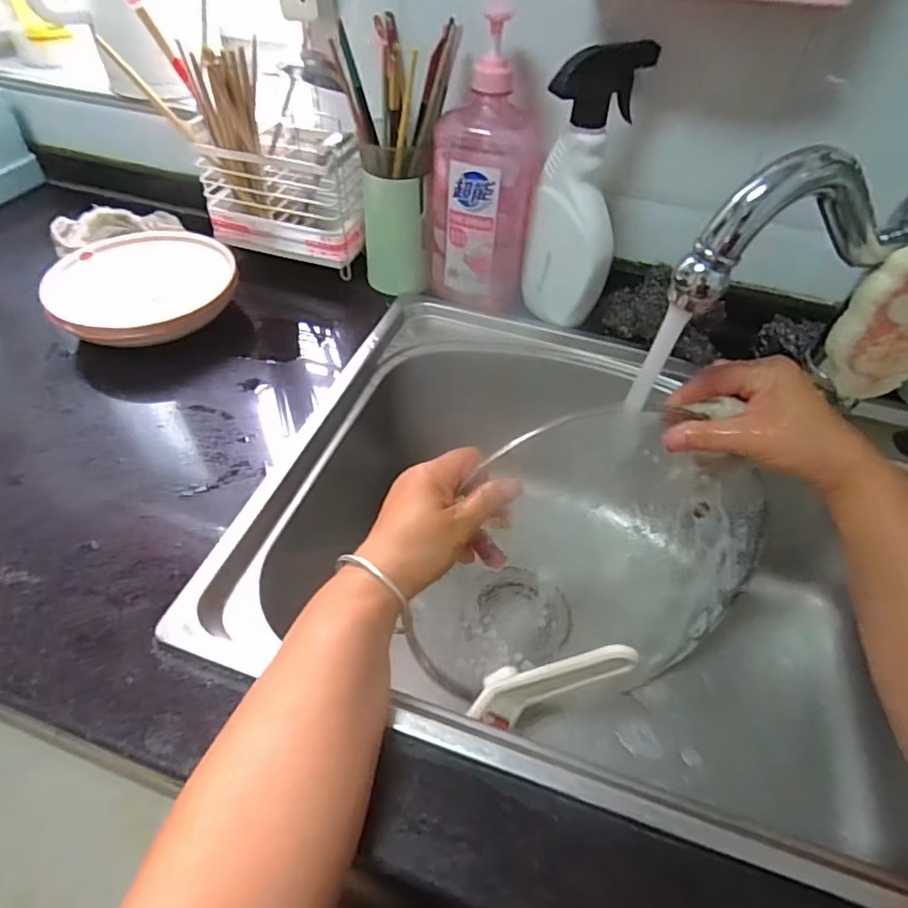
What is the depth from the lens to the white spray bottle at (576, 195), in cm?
53.0
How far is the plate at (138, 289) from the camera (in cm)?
58.4
